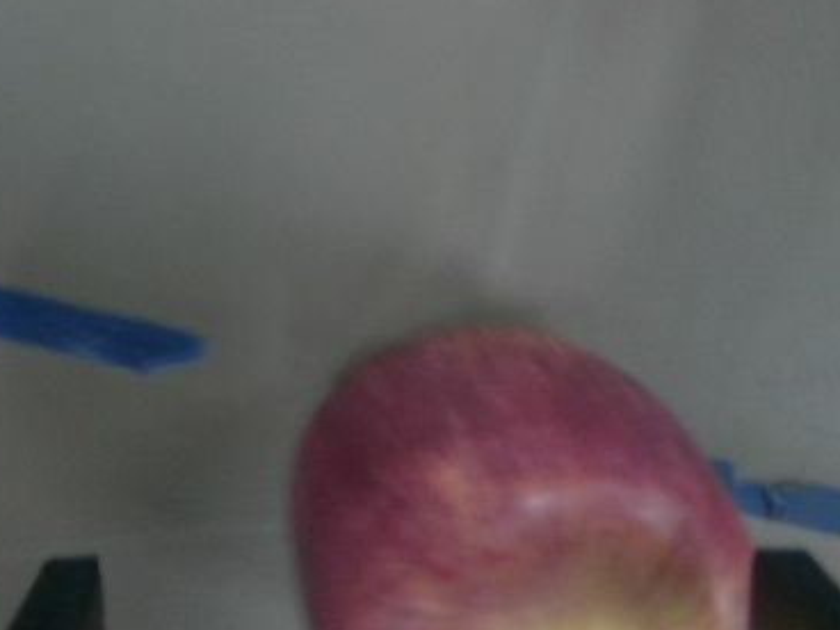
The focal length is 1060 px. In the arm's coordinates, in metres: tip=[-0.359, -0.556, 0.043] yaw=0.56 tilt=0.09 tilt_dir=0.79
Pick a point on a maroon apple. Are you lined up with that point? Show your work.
Maroon apple: at (526, 551)
Spot straight below the gripper: (419, 575)
Error right in the image ≈ 0.013 m
Error up in the image ≈ 0.009 m
Image right, in the arm's axes = (cos(yaw), sin(yaw)) = (cos(0.56), sin(0.56)) = (0.847, 0.531)
Image up, in the arm's axes = (-sin(yaw), cos(yaw)) = (-0.531, 0.847)
Move = error right × image right + error up × image up = 0.013 × (0.847, 0.531) + 0.009 × (-0.531, 0.847) = (0.006, 0.015) m
Target = tip + move = (-0.359, -0.556) + (0.006, 0.015) = (-0.353, -0.541) m
Distance to move = √(0.006² + 0.015²) = 0.016 m
Lined up (within 0.02 m)? 0.016 < 0.02, so yes
